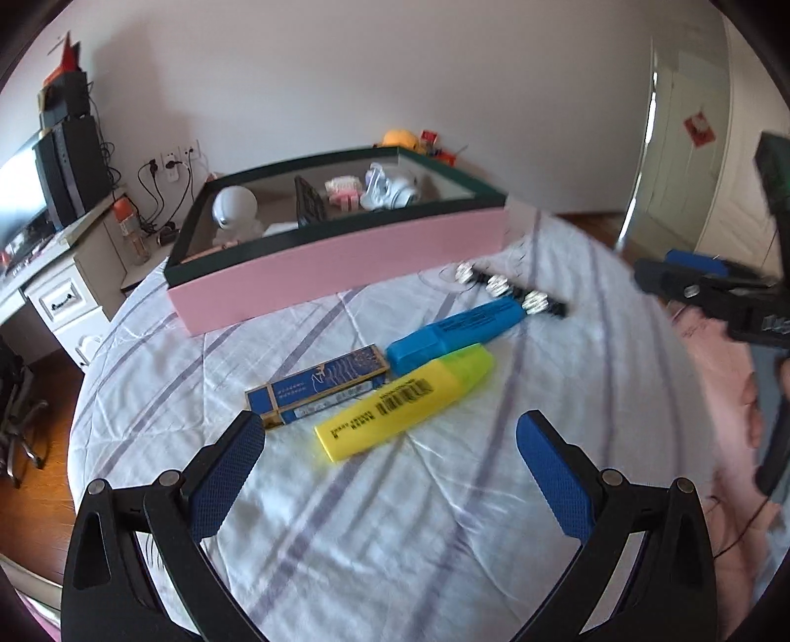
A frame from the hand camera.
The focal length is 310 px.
(1) Is the yellow highlighter at pixel (405, 403) too broad to fit between fingers with a 70 millimeters opening?
Solution: no
(2) If the robot picked up the small blue carton at pixel (318, 389), would it need to carry it left or right to reach the blue highlighter at pixel (456, 331)?
Solution: right
(3) Toward the pink box at pixel (341, 261): does the yellow highlighter at pixel (405, 403) go closer to the camera or farther from the camera?
Solution: farther
(4) Camera directions only: what left/right, up/down and forward/back move takes the blue highlighter at pixel (456, 331) to the pink box at pixel (341, 261)? (in mm)
Solution: 75 left, 50 up, 34 forward
